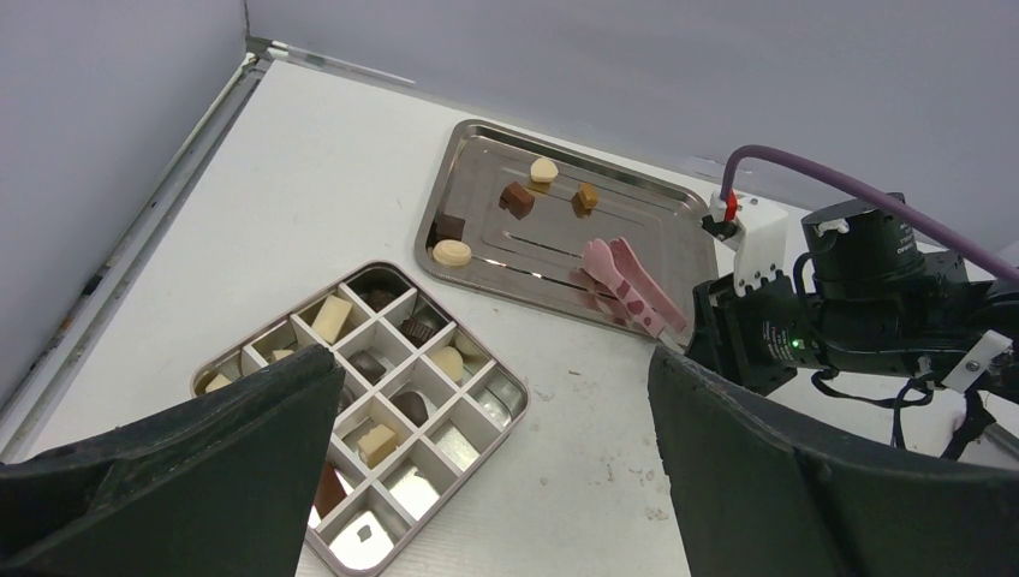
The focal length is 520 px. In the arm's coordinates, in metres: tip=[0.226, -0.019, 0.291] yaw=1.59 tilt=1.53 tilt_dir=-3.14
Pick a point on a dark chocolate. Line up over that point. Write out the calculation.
Dark chocolate: pixel (409, 402)
Where the gripper would land: (391, 544)
Error right in the picture: about -0.002 m
Error up in the picture: about 0.097 m
Picture right, in the arm's axes = (cos(yaw), sin(yaw)) = (cos(1.59), sin(1.59)) = (-0.019, 1.000)
Picture up, in the arm's axes = (-sin(yaw), cos(yaw)) = (-1.000, -0.019)
Move = error right * picture right + error up * picture up = -0.002 * (-0.019, 1.000) + 0.097 * (-1.000, -0.019) = (-0.097, -0.004) m
New position = tip + move = (0.226, -0.019) + (-0.097, -0.004) = (0.129, -0.023) m
Length of the move = sqrt((-0.097)^2 + (-0.004)^2) = 0.097 m
Lined up to begin with (within 0.02 m)? 0.097 >= 0.02, so no
